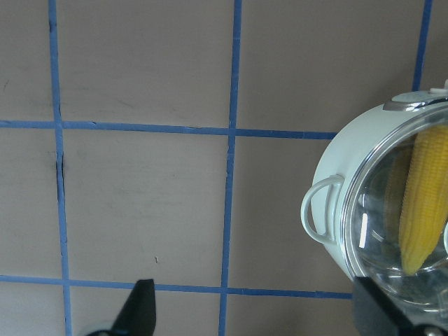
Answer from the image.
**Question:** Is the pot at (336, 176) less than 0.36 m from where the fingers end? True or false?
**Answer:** true

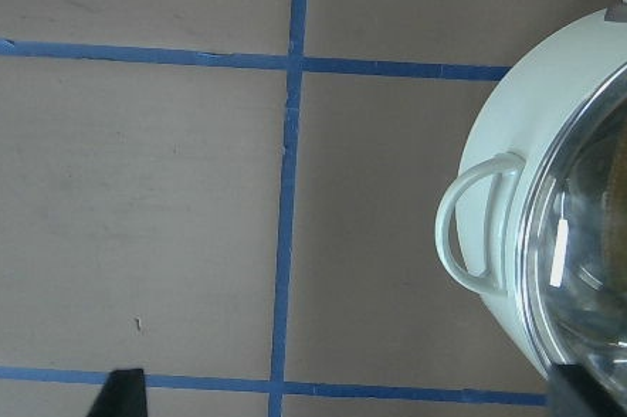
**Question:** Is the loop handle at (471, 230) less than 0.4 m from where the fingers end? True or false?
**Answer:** true

